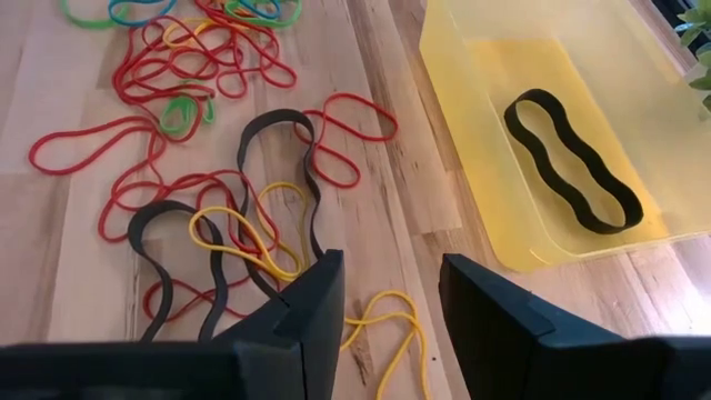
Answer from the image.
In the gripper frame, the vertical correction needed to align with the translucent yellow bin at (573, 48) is 7.4 centimetres up.
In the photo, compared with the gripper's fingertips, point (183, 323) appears lower.
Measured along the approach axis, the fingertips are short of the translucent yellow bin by 31.2 centimetres.
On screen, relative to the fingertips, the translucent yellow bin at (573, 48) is higher.
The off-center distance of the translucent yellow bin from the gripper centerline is 21.0 centimetres to the right.
